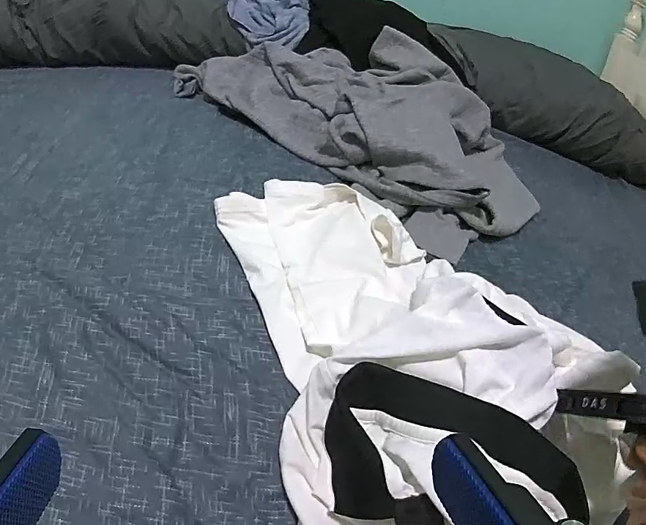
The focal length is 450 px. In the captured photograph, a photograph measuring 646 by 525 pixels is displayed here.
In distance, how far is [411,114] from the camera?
63.8 centimetres

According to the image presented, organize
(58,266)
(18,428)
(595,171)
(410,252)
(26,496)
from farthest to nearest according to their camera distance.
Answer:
(595,171), (410,252), (58,266), (18,428), (26,496)

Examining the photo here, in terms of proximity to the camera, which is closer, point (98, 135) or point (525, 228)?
point (98, 135)

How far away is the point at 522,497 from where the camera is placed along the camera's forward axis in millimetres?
85

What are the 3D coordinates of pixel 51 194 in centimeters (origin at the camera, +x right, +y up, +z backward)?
(-29.5, 8.1, -42.8)

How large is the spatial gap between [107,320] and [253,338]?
0.403 feet

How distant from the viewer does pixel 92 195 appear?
0.445 m

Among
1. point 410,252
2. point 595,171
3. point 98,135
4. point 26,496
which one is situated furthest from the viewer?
point 595,171

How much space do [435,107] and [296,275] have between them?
0.422 meters

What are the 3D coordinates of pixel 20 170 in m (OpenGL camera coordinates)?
(-0.357, 0.119, -0.445)

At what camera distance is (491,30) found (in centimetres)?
109.2

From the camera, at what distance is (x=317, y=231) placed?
18.47 inches

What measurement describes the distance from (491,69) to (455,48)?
91mm

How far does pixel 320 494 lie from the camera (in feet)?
0.879

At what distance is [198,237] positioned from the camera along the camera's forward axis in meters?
0.437

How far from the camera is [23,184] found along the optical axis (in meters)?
0.427

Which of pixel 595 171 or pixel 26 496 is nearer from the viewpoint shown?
pixel 26 496

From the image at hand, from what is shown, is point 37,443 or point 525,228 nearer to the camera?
point 37,443

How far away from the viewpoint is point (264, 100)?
68.3cm

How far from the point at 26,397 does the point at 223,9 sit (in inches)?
29.97

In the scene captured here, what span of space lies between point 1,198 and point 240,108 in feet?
1.247

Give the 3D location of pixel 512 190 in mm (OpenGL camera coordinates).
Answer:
(321, 123, -704)
